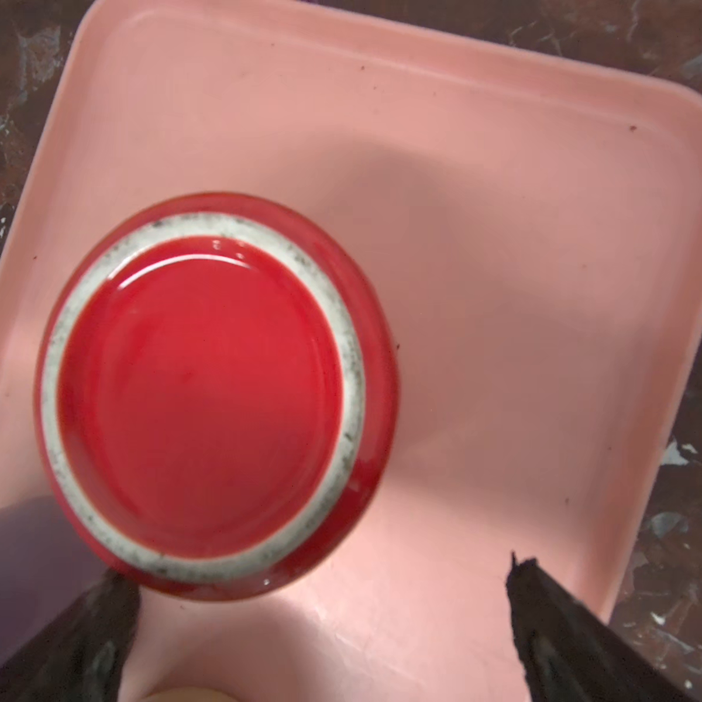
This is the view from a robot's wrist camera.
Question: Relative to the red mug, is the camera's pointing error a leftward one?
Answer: No

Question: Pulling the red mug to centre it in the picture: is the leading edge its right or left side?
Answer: Right

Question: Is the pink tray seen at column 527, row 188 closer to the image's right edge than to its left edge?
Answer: Yes

